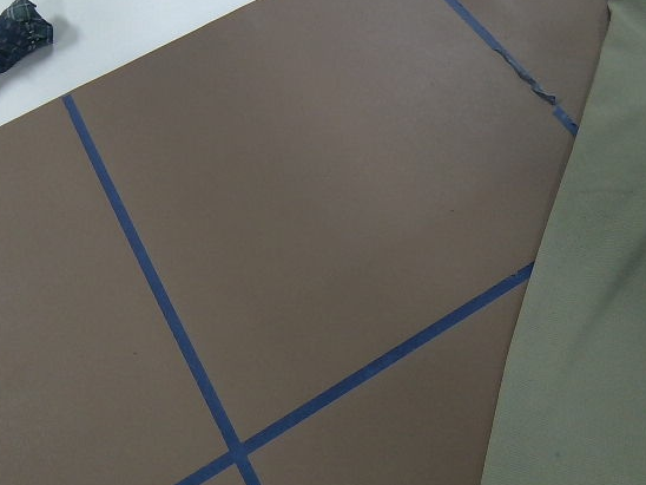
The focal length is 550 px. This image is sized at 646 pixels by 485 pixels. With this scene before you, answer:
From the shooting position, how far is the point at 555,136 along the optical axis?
0.510 meters

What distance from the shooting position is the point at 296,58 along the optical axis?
1.853 ft

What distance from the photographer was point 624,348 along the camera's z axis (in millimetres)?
434

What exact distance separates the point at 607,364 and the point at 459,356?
11.4 cm

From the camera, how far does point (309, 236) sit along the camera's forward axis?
1.605ft

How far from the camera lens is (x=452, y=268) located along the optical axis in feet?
1.541

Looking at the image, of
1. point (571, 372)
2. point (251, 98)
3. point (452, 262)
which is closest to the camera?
point (571, 372)

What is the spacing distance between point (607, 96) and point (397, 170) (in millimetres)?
216

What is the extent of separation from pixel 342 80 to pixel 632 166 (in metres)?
0.282

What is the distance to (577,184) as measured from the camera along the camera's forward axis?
19.30 inches

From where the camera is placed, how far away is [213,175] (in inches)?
20.47

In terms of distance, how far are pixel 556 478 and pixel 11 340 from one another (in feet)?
1.486

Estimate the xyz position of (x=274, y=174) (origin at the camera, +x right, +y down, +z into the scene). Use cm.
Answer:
(-4.6, -6.5, 51.5)

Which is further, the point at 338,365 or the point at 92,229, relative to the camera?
the point at 92,229

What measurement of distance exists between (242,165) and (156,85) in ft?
0.450

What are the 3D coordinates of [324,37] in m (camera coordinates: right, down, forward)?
(0.002, -0.216, 0.573)

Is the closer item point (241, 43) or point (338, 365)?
point (338, 365)

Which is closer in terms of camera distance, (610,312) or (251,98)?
(610,312)

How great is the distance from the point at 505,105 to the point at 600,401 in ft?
0.909

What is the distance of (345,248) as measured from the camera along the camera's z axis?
48.3 cm

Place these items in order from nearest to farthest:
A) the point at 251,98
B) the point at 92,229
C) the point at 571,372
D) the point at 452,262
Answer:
the point at 571,372
the point at 452,262
the point at 92,229
the point at 251,98

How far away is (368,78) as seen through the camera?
1.802 ft

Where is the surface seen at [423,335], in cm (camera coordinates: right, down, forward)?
(8.2, 7.6, 45.0)
